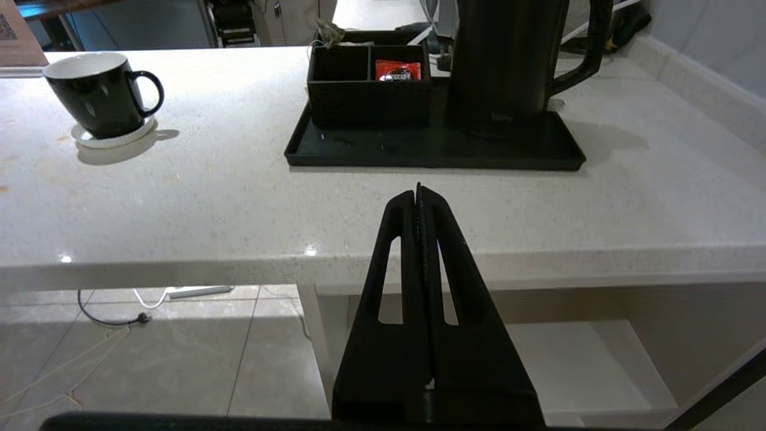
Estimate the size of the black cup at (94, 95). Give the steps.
Physical size ≈ 9.4 cm
Edge pixels: (71, 116), (130, 65)
Size in the image = √((130 − 71)² + (116 − 65)²) = 78 px
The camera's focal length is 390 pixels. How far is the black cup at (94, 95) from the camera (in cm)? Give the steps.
Distance = focal length × physical size ÷ size in the image = 390 × 9.4 ÷ 78 = 47.0 cm
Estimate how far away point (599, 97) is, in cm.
59.9
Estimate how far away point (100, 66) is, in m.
0.461
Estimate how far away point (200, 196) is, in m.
0.417
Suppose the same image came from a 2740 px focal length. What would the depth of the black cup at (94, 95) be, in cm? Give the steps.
Distance = focal length × physical size ÷ size in the image = 2740 × 9.4 ÷ 78 = 330.2 cm
